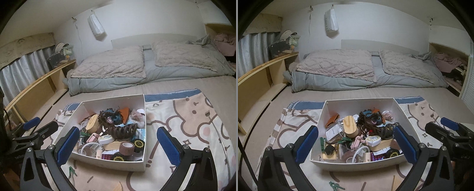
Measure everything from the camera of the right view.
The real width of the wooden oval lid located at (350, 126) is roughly 4.3 centimetres.
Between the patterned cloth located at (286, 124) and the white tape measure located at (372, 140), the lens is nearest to the white tape measure.
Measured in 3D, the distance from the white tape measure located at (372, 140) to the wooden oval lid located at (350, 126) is 8.7 centimetres.
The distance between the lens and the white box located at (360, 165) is 17.3 centimetres.
